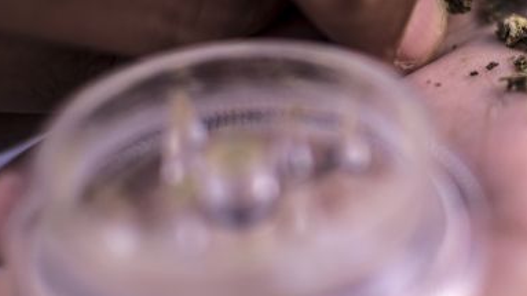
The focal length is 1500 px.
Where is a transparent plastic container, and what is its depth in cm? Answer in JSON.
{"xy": [246, 234], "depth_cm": 19.1}
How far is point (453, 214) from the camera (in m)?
0.197
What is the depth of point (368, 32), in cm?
20.4
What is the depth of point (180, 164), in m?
0.205
